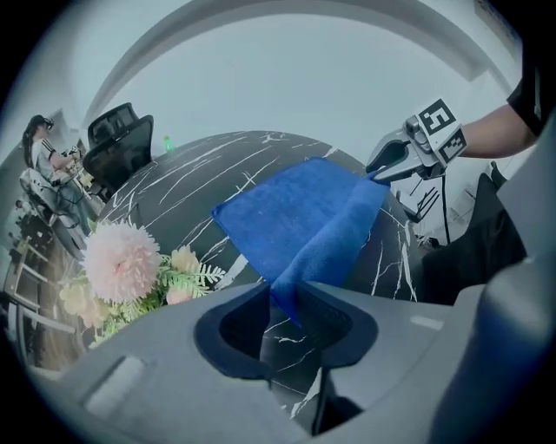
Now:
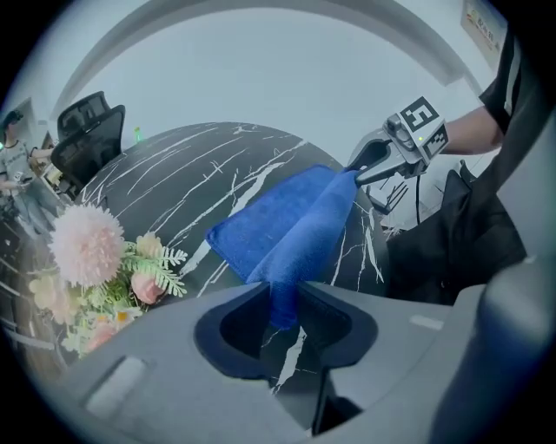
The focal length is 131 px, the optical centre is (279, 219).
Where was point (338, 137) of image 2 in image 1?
[366, 141]
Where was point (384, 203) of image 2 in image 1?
[415, 210]
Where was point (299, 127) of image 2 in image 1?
[326, 134]
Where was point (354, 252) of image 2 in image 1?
[391, 271]
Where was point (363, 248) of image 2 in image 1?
[399, 266]
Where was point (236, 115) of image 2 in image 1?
[262, 123]
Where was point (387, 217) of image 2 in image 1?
[418, 225]
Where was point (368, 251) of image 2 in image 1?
[404, 269]
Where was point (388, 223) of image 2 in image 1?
[419, 231]
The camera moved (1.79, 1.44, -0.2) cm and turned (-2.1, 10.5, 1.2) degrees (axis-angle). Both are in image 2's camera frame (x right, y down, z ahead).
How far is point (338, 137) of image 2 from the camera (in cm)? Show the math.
Match in image 1: (366, 141)
Lens distortion: too large to triangulate
Estimated depth ~ 69.3 cm
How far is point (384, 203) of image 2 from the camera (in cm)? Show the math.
Match in image 1: (415, 210)
Lens distortion: too large to triangulate
Estimated depth ~ 78.4 cm
